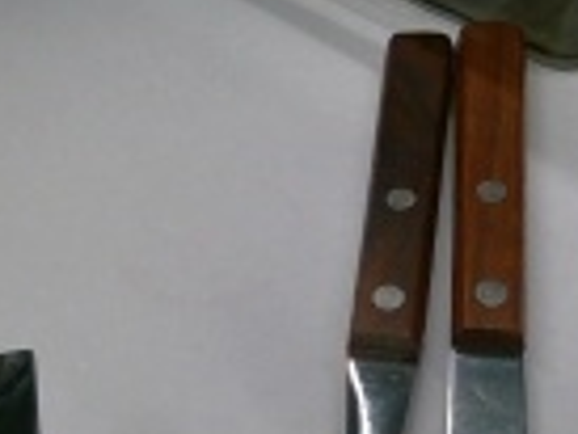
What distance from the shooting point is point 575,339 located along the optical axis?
0.167 metres

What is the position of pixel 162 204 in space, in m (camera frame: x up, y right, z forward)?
(0.002, -0.027, 0.203)

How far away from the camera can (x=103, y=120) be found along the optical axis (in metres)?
0.228

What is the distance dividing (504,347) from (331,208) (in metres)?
0.053

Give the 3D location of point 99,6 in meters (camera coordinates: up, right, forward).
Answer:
(0.058, -0.052, 0.267)

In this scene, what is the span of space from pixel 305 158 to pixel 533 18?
67 mm

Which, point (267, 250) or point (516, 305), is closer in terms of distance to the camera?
point (516, 305)

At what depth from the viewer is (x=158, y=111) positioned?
0.228m

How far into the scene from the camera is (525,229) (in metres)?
0.178

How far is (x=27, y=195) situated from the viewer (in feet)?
0.687

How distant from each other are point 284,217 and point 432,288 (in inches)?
1.46

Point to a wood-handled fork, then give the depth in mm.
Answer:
[381,330], 162 mm

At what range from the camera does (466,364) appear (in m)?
0.161

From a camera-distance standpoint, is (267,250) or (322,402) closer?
(322,402)

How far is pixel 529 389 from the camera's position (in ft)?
0.525

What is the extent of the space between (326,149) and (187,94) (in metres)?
0.042

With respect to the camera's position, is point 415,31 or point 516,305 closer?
point 516,305

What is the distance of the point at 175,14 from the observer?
10.27 inches
